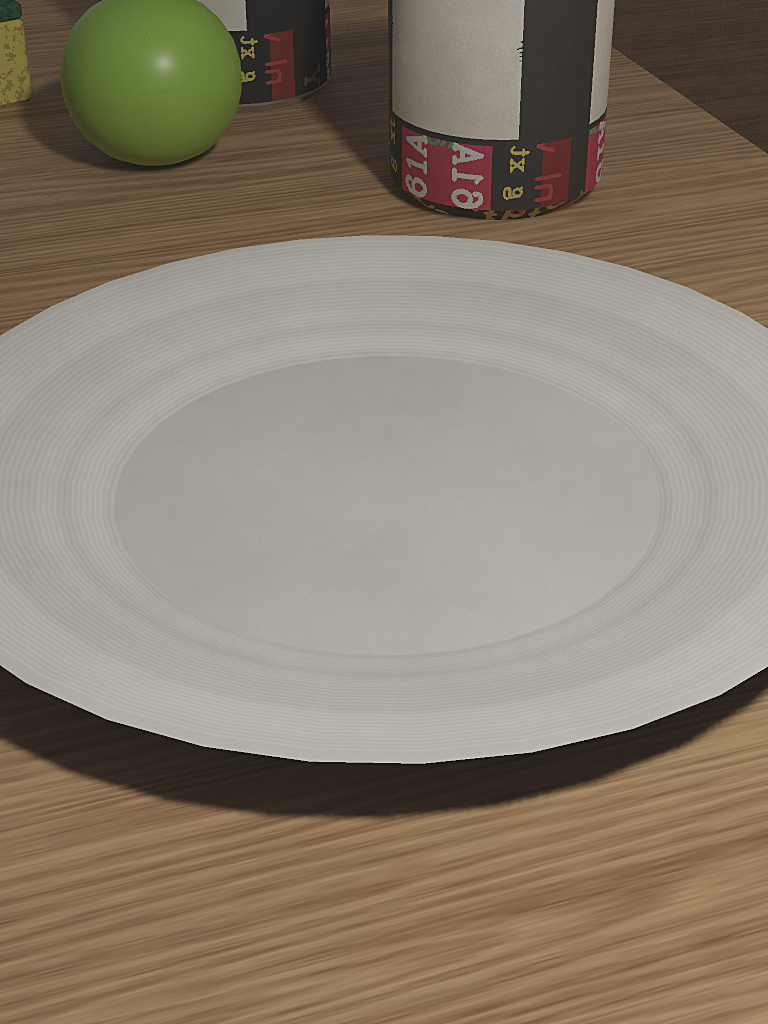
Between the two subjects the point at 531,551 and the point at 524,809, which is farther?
the point at 531,551

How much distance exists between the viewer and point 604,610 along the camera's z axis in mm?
352

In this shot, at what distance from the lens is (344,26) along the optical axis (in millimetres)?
721

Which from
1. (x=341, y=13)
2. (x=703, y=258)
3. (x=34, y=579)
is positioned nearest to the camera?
(x=34, y=579)

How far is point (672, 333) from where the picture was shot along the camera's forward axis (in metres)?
0.441

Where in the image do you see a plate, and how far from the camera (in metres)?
[384, 499], 0.392 metres

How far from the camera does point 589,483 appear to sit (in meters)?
0.397

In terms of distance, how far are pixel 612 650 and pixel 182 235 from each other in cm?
26.1

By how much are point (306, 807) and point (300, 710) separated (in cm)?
1.9

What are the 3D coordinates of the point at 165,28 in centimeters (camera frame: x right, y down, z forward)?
(-7.4, -16.5, 54.6)

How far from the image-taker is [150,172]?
1.899ft

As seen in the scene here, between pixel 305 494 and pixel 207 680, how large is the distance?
0.083 metres

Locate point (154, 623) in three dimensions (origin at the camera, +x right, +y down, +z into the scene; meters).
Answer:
(-0.049, 0.024, 0.345)

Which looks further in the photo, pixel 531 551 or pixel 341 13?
pixel 341 13

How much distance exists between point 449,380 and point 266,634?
12.1 cm

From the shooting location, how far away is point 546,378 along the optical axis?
0.441 meters

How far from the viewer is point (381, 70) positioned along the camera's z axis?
2.200 feet

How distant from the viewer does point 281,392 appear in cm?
43.6
